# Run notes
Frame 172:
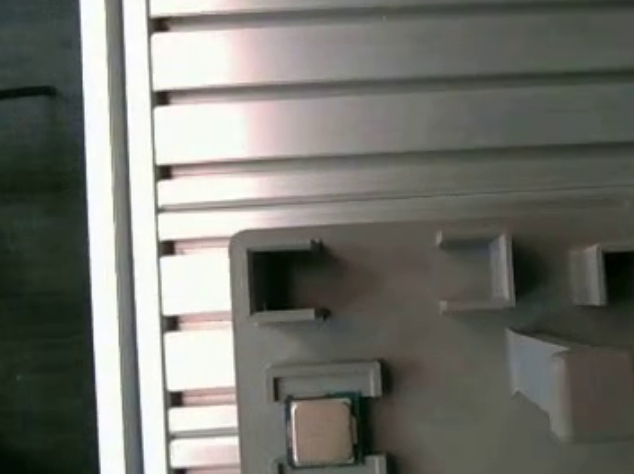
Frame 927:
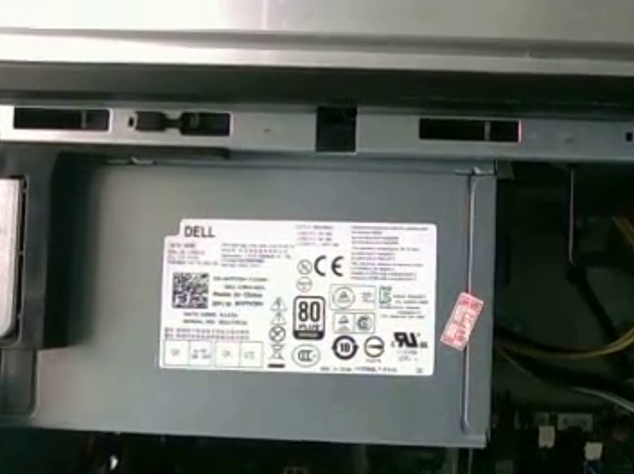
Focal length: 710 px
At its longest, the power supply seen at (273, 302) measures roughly 117 mm.
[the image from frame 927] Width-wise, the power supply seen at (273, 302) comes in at 78 mm.
